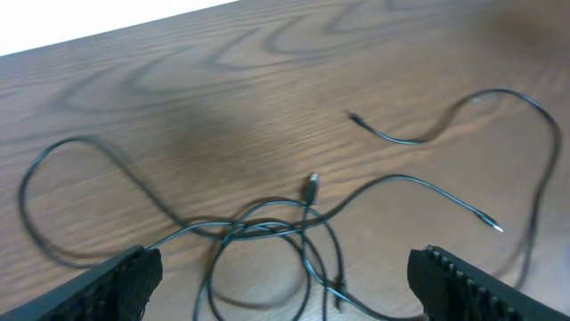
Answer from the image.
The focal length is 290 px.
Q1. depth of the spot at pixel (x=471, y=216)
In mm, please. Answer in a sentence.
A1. The camera is separated from the spot at pixel (x=471, y=216) by 378mm.

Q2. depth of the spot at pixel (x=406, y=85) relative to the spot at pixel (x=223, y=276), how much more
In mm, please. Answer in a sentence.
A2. Behind the spot at pixel (x=223, y=276), at a greater camera distance, sits the spot at pixel (x=406, y=85), by 131mm.

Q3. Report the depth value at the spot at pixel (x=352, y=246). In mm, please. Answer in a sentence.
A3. By my estimate, the spot at pixel (x=352, y=246) is 343mm from the camera.

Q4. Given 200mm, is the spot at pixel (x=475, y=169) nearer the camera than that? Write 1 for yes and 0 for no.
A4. 0

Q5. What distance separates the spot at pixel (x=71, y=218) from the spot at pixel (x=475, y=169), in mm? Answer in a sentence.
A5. Taking depth into account, the spot at pixel (x=71, y=218) and the spot at pixel (x=475, y=169) are 511mm apart.

